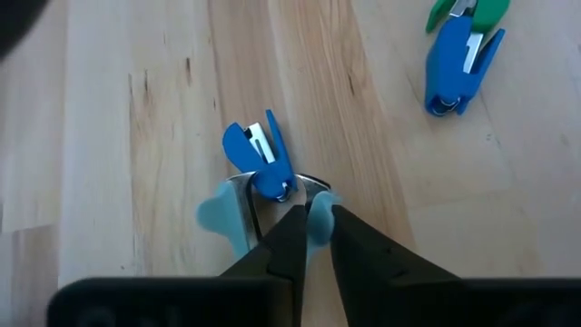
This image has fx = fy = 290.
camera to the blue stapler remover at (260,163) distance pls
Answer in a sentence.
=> Seen from the camera, the blue stapler remover at (260,163) lies at a depth of 12.5 cm.
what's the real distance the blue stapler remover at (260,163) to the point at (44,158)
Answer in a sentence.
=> The blue stapler remover at (260,163) and the point at (44,158) sit about 13.8 cm from each other.
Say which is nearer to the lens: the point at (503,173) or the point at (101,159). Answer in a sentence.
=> Of the point at (503,173) and the point at (101,159), the one in front from the camera's view is the point at (503,173).
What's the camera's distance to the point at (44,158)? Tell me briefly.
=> The depth of the point at (44,158) is 16.9 cm.
